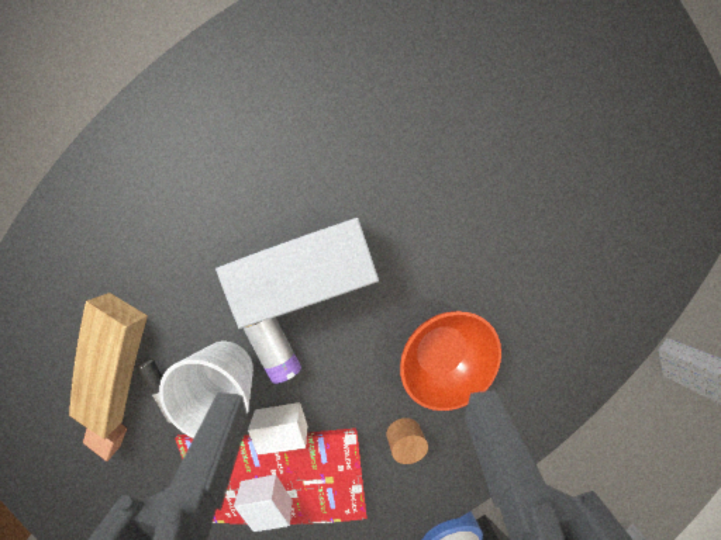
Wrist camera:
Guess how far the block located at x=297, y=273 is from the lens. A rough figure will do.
Roughly 27 cm.
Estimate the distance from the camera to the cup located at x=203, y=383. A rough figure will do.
Roughly 32 cm.
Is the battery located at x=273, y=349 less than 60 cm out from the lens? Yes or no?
Yes.
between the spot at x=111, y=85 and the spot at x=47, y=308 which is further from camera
The spot at x=111, y=85.
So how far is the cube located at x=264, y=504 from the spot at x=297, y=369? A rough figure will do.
Roughly 16 cm.
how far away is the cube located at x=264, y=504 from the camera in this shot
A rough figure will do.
Roughly 30 cm.
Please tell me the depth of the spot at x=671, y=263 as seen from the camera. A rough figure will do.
Roughly 38 cm.
